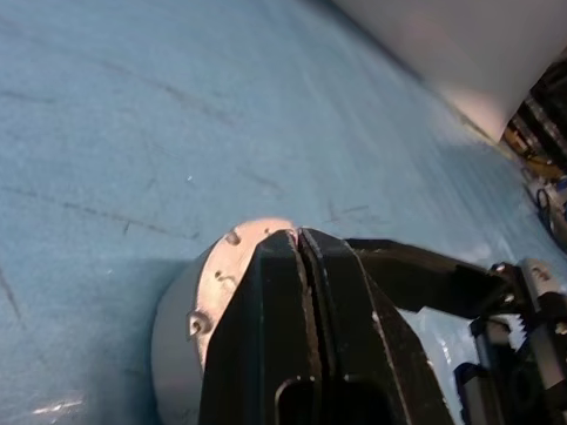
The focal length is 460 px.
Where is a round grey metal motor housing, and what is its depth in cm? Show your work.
Location: (191, 307)
Opposite edges: (161, 418), (244, 223)
Span in the image = √((244 − 161)² + (418 − 223)²) = 212 px
Actual span ≈ 6.7 cm
Distance = focal length × actual span ÷ span in the image = 460 × 6.7 ÷ 212 = 14.5 cm
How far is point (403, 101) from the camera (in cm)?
60.2
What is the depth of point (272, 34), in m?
0.398
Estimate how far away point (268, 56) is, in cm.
36.3
